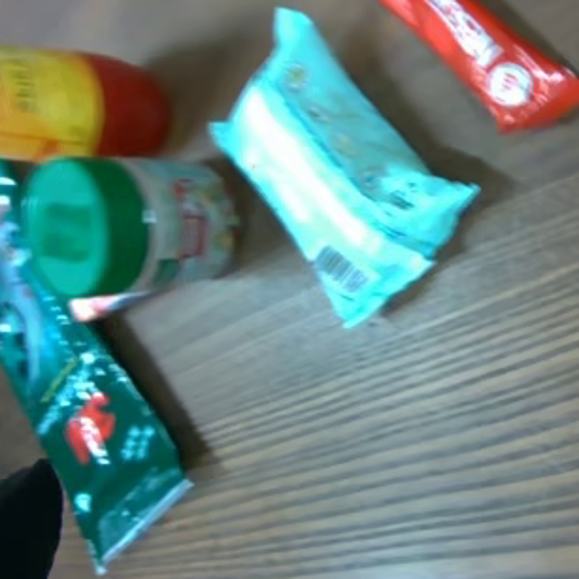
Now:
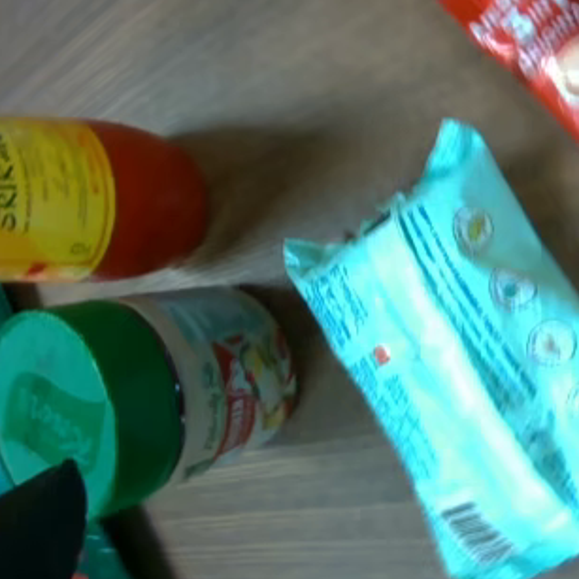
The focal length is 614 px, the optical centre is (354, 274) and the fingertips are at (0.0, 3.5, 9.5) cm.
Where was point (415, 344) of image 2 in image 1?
[267, 146]
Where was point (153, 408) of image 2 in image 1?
[128, 208]
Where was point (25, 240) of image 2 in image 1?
[40, 121]
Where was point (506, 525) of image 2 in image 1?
[352, 256]
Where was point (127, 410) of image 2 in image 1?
[114, 217]
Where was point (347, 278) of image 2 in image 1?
[237, 123]
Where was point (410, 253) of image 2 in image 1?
[265, 96]
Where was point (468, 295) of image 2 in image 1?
[297, 114]
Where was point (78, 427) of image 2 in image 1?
[82, 226]
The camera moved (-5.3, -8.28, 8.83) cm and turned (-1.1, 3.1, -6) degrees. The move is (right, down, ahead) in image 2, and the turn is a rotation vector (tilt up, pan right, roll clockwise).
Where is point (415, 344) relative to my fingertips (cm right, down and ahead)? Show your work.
Same point in image 1: (267, 146)
Lens distortion: small
Corrected for the turn = (267, 146) rotated by (1.1, -3.1, 6) degrees = (247, 122)
Parallax in y = 122 - 344 = -222 px
Pixels from centre = 122 - 274 = -152 px
Depth = (focal length * move down - pixels from centre * move ahead) / parallax = (614 * (-8.28) - (-152) * 8.83) / (-222) = (-5083.92 - (-1342.16)) / (-222) = -3741.76 / (-222) = 16.9 cm
Right of the camera = (x - centre x) * depth / focal length = (415 - 354) * 16.9 / 614 = 1.7 cm
Down from the camera = (y - centre y) * depth / focal length = (344 - 274) * 16.9 / 614 = 1.9 cm
Offset = (right, down, depth) - fingertips = (1.7, 1.9, 16.9) - (0.0, 3.5, 9.5) = (1.7, -1.6, 7.4) cm
Between the fingers? no
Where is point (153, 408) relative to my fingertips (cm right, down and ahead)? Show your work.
Same point in image 1: (128, 208)
Lens distortion: small
Corrected for the turn = (128, 208) rotated by (1.1, -3.1, 6) degrees = (98, 169)
Parallax in y = 169 - 408 = -239 px
Pixels from centre = 169 - 274 = -105 px
Depth = (focal length * move down - pixels from centre * move ahead) / parallax = (614 * (-8.28) - (-105) * 8.83) / (-239) = (-5083.92 - (-927.15)) / (-239) = -4156.77 / (-239) = 17.4 cm
Right of the camera = (x - centre x) * depth / focal length = (153 - 354) * 17.4 / 614 = -5.7 cm
Down from the camera = (y - centre y) * depth / focal length = (408 - 274) * 17.4 / 614 = 3.8 cm
Offset = (right, down, depth) - fingertips = (-5.7, 3.8, 17.4) - (0.0, 3.5, 9.5) = (-5.7, 0.3, 7.9) cm
Between the fingers? no
